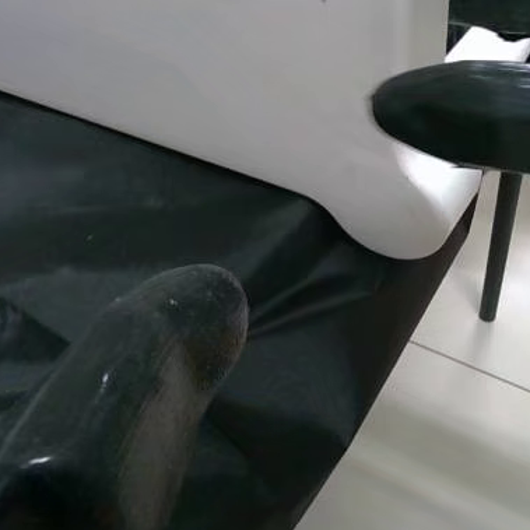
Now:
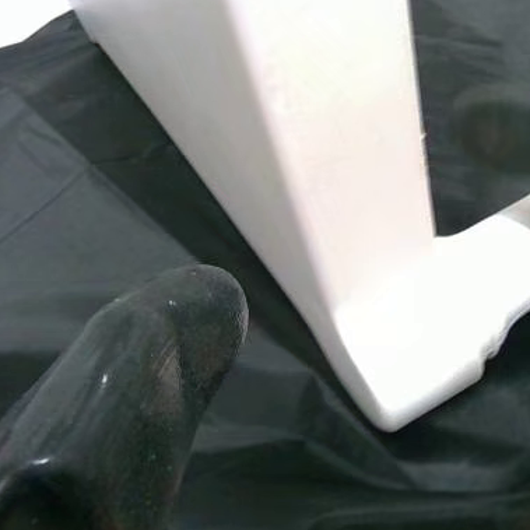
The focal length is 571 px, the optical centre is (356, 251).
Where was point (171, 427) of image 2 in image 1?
on the gripper
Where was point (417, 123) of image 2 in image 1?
moved
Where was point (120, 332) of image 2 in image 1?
on the gripper
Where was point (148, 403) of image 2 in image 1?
on the gripper
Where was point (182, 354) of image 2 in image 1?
on the gripper
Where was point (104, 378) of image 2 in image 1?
on the gripper
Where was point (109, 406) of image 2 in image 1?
on the gripper
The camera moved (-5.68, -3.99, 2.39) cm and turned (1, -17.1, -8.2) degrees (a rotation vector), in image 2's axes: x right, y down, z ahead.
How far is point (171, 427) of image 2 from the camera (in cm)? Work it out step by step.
Match in image 1: it moves with the camera, so can't triangulate
Depth ≈ 7.4 cm
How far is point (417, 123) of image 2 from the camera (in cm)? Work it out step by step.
Match in image 1: it moved, so can't triangulate
Depth ≈ 14.9 cm
